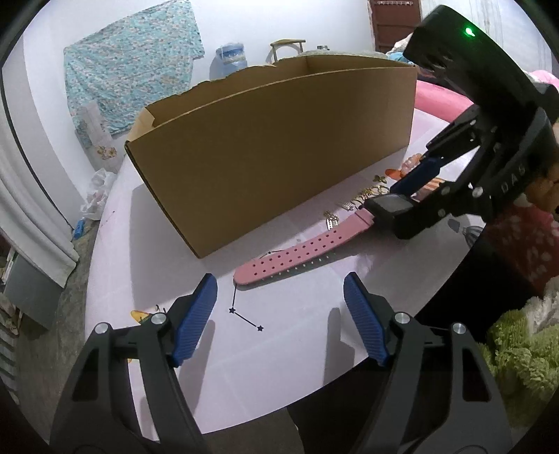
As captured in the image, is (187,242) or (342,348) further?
(187,242)

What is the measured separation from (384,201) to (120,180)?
44.1cm

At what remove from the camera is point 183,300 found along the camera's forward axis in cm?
8.5

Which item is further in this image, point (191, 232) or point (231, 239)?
point (231, 239)

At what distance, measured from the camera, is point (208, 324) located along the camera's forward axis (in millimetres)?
131

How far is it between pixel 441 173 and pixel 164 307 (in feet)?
1.031

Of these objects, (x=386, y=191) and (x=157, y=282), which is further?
(x=386, y=191)

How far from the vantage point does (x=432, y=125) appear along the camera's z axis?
0.825ft

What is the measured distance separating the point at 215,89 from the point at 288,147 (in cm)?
21.8

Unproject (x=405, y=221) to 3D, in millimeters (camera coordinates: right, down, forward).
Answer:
(85, 0, 130)

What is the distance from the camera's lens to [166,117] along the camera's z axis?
0.842ft

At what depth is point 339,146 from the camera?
0.586 ft

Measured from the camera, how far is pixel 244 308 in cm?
13.8

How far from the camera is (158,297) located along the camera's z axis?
15.0cm

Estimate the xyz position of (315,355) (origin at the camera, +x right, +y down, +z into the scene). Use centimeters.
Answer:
(2.1, 8.0, 10.9)

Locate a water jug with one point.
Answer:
(231,56)

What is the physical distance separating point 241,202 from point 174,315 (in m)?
0.102

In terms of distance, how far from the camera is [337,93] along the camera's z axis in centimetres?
14.0
